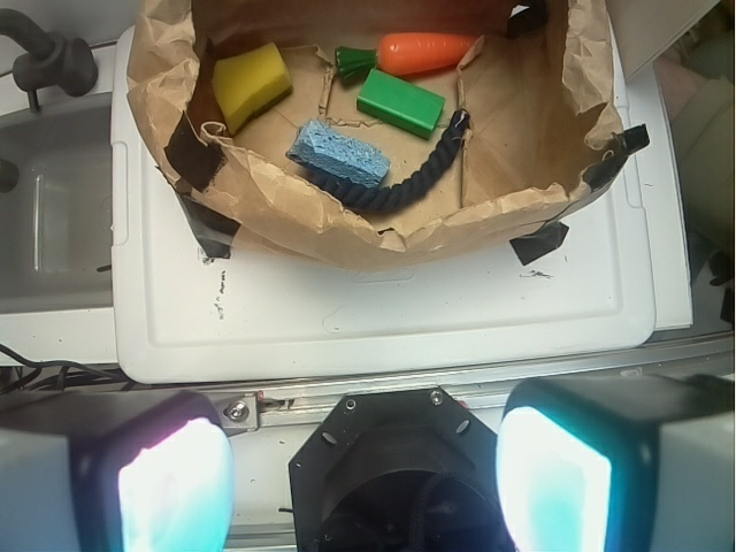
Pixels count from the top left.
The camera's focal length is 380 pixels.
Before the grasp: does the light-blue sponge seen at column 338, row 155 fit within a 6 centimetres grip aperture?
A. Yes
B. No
A.
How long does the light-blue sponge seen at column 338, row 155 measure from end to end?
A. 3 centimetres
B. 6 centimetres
B.
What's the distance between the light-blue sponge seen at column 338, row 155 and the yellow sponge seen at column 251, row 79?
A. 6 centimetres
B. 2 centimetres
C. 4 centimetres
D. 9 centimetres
D.
